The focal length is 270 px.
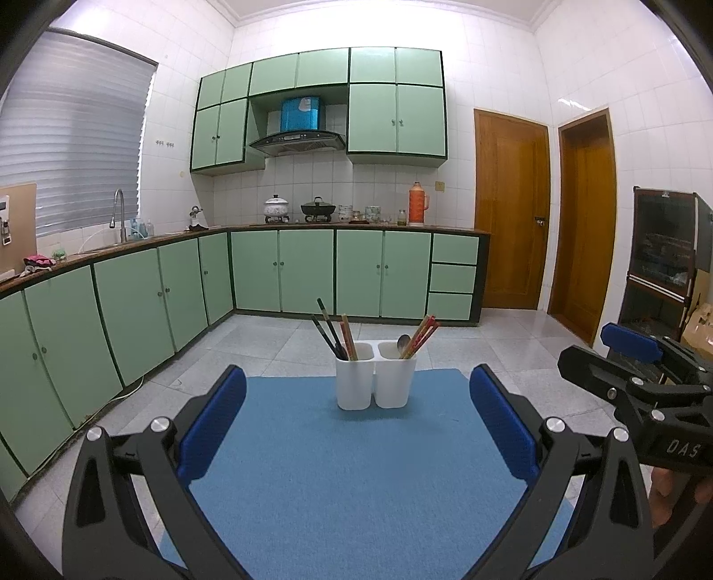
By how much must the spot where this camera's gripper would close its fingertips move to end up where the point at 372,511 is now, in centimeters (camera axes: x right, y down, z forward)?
(1.9, 25.7, 15.1)

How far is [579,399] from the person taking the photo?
1093 millimetres

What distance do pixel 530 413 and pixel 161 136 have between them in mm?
2634

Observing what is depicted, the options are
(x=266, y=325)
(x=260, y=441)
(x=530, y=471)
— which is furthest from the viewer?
(x=266, y=325)

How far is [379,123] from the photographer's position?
5.971 feet

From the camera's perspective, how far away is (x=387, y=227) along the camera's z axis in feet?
6.419

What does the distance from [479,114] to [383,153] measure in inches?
47.15

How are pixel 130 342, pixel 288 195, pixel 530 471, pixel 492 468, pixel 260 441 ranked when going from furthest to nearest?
1. pixel 288 195
2. pixel 130 342
3. pixel 260 441
4. pixel 492 468
5. pixel 530 471

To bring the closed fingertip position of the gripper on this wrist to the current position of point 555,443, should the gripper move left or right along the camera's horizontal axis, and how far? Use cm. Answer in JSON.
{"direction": "right", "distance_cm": 6.0}

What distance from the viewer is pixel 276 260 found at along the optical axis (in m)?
2.119

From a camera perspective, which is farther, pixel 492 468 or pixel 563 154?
pixel 563 154

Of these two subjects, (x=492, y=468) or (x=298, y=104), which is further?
(x=298, y=104)

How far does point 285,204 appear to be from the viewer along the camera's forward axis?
2.239 metres

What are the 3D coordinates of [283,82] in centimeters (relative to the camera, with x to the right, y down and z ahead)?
(-64.2, -179.6, 176.1)

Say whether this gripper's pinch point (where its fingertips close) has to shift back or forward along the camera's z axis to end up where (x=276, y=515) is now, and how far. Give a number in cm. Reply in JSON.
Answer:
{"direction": "forward", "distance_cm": 13.1}

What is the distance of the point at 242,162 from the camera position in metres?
2.034

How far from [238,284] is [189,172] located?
121.8cm

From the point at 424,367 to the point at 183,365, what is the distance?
1.484 meters

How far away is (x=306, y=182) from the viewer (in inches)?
95.87

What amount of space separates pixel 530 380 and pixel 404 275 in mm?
1178

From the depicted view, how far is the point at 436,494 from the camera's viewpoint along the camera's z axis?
303 mm

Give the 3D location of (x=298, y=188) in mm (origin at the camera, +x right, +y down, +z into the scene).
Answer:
(-577, -1000, 2459)

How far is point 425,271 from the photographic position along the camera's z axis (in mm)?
2020

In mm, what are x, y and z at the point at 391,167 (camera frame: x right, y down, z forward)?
(299, -1149, 2325)

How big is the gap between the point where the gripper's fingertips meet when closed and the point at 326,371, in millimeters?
1440

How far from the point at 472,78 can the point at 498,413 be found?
3.087 m

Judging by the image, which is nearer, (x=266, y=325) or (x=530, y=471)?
(x=530, y=471)
